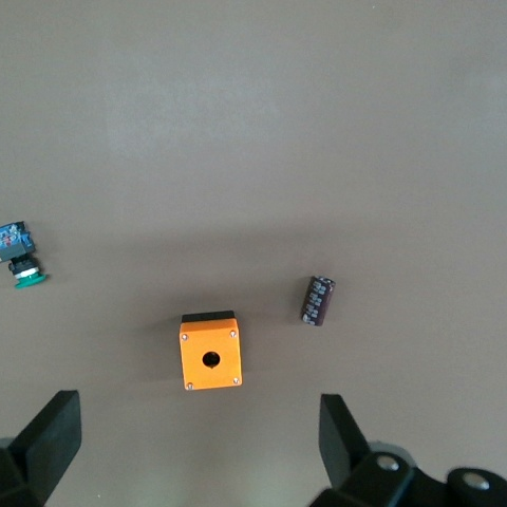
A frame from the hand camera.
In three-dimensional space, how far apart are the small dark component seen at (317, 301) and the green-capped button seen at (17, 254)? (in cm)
37.8 cm
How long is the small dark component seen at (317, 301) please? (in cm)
6.6 cm
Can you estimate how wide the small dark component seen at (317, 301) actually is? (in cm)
3.4 cm
